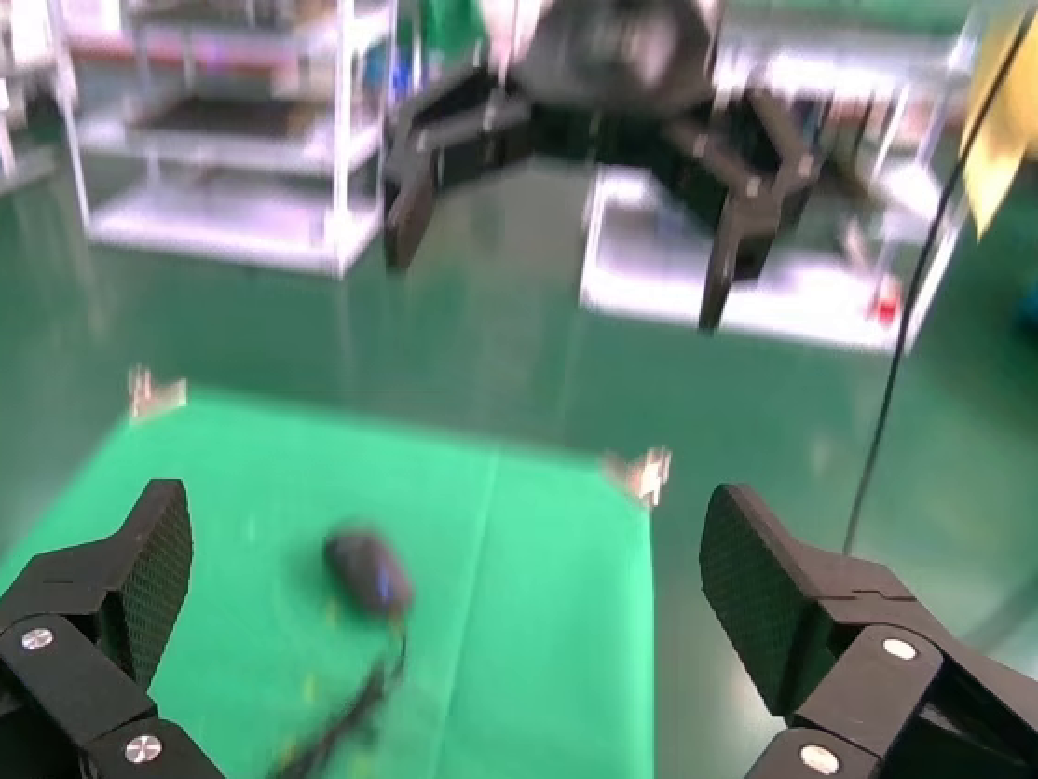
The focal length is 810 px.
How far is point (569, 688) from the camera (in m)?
0.567
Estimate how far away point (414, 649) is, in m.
0.584
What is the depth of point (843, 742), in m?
0.086
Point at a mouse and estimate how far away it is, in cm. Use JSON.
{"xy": [358, 558], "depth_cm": 58.8}
